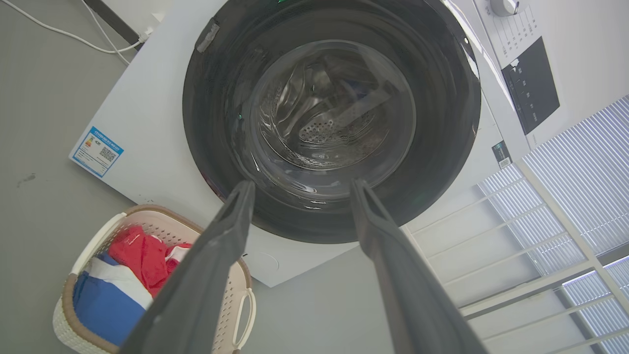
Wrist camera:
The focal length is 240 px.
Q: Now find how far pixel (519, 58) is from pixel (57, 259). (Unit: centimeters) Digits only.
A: 87.2
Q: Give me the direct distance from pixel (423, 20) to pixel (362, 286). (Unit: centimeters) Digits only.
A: 122.9
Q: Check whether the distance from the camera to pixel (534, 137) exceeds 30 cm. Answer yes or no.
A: yes
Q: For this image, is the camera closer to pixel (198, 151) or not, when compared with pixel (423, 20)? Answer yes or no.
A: no
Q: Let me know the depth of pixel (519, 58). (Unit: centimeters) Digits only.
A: 38.7
